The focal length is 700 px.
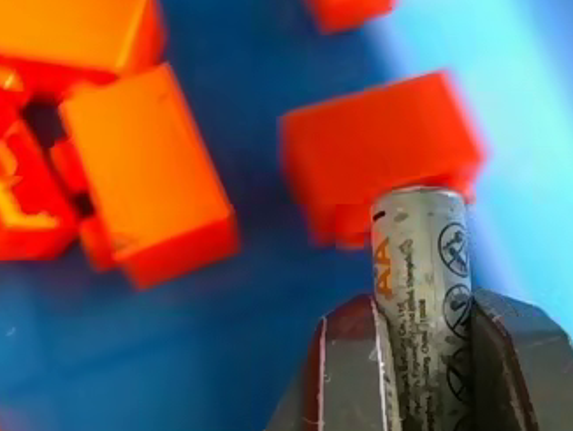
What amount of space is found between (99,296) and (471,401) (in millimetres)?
76

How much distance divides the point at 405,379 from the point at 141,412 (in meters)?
0.057

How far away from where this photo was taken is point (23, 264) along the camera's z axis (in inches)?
5.32

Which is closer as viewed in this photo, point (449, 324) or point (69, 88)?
point (449, 324)

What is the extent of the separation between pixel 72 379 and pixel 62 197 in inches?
1.30

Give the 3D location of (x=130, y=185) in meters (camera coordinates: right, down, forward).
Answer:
(-0.027, -0.005, 0.126)

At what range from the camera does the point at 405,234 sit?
3.64 inches

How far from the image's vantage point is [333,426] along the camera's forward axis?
0.065 metres

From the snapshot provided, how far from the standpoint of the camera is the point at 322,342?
81mm

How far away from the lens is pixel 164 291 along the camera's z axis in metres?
0.131

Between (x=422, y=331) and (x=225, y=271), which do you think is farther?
(x=225, y=271)

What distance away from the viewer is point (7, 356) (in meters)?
0.128

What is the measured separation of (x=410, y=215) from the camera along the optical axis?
9.4cm

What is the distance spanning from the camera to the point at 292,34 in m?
0.150

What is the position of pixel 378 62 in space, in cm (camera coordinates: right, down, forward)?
(1.9, -3.1, 14.6)

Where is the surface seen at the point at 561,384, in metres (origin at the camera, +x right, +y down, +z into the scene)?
(0.028, 0.017, 0.067)

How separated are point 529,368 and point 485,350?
0.033 feet

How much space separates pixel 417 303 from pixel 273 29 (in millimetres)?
82

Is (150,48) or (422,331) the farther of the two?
(150,48)

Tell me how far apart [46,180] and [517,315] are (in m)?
0.089

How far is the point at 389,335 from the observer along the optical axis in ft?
0.284
